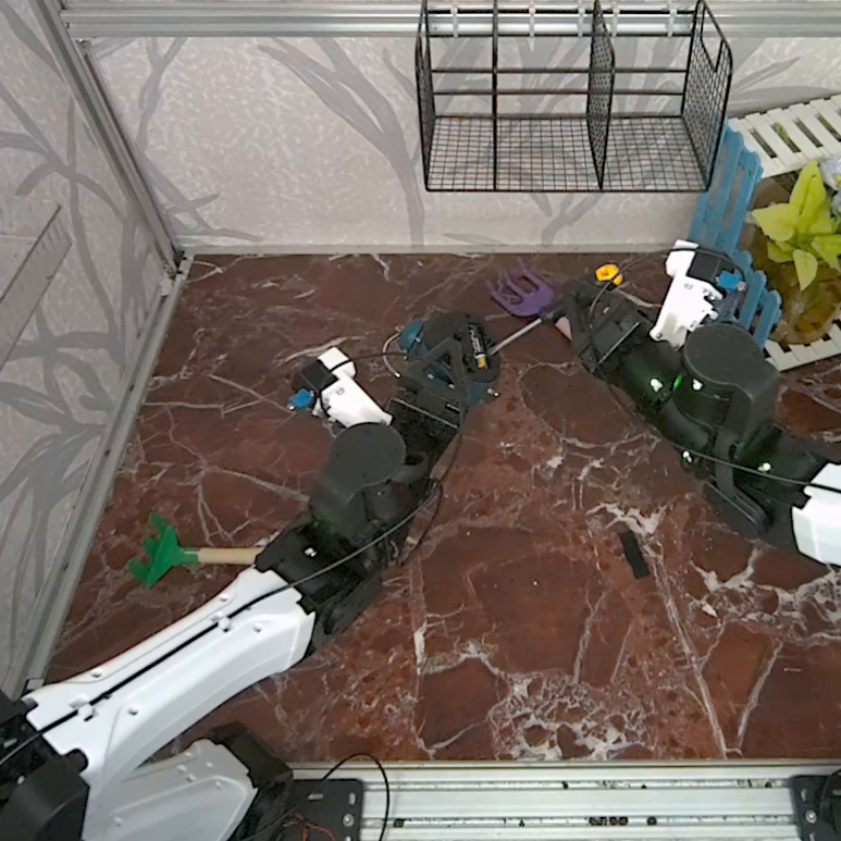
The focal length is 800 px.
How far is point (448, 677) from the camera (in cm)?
84.5
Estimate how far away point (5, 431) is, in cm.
90.0
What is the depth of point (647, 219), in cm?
123.3
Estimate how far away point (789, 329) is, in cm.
109.9
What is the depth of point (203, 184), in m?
1.173
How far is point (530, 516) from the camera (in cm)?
95.6
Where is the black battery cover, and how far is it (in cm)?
(633, 555), 93.1 cm
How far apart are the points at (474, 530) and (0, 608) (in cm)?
52.9
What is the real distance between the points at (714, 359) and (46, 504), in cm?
83.2
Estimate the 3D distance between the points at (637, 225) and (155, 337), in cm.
74.1
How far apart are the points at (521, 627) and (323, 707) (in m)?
0.219
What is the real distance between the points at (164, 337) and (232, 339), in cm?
10.2
